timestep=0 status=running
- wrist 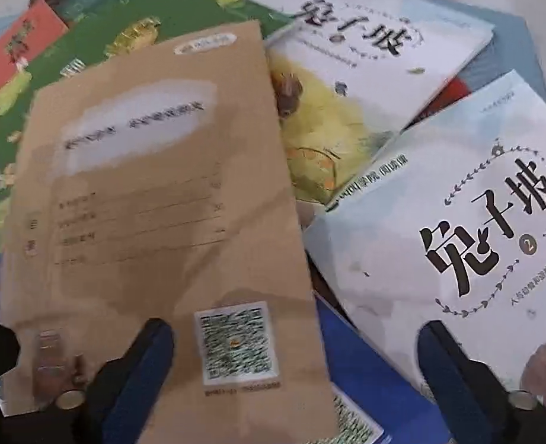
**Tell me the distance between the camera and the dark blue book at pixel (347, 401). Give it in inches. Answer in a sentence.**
Its depth is about 4.9in.

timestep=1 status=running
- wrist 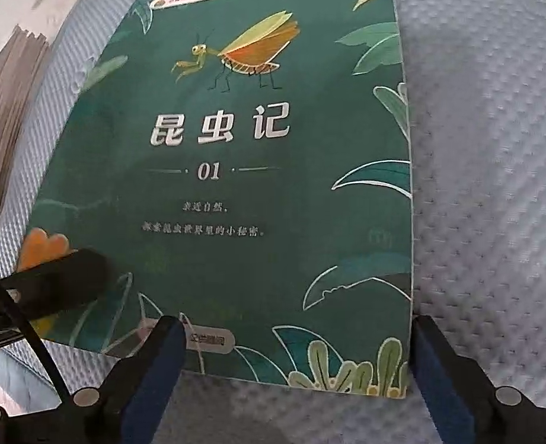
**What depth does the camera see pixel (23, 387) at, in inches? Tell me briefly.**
About 7.9in.

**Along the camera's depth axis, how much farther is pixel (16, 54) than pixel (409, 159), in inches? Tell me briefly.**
Just about 6.5in.

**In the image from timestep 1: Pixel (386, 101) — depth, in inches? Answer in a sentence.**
I'd estimate 5.0in.

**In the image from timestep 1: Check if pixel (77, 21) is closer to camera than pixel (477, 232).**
No.

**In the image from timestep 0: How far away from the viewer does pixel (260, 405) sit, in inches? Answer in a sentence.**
It's 5.0in away.

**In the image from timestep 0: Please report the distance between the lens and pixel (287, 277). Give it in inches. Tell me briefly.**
Approximately 5.7in.

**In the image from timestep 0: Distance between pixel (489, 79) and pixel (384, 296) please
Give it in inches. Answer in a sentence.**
They're about 5.9in apart.

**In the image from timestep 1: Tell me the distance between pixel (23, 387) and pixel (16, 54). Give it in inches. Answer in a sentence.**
The distance is about 12.4in.

